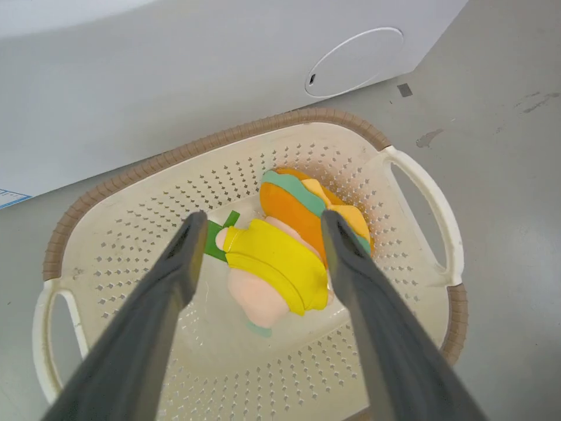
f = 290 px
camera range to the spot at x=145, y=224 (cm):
30.7
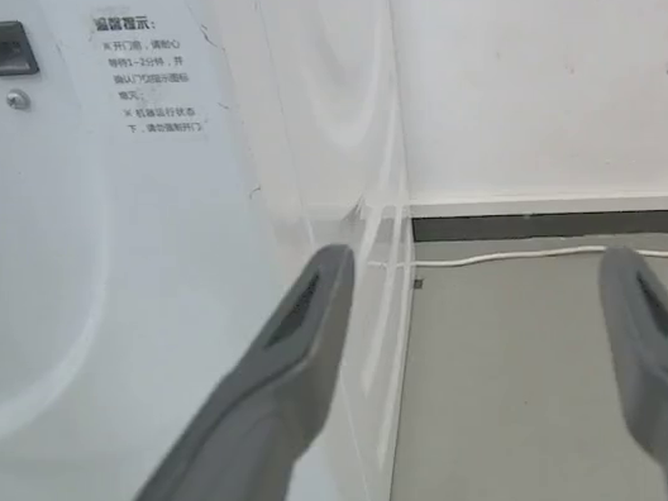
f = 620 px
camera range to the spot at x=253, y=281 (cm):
30.3
